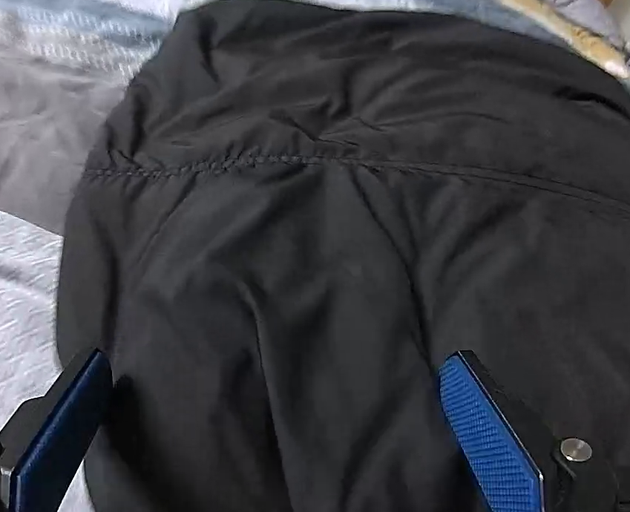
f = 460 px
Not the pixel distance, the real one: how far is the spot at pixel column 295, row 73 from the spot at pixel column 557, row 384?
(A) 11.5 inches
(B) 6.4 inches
B
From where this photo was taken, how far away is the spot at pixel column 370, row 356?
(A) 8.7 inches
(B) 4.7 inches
B
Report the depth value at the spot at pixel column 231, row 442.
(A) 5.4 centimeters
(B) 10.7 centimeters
B
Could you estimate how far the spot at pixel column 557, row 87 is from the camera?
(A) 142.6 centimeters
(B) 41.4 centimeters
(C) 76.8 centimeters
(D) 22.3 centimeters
D
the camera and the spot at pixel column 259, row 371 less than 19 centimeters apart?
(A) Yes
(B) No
A
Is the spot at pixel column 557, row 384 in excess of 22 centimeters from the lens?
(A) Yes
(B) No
B
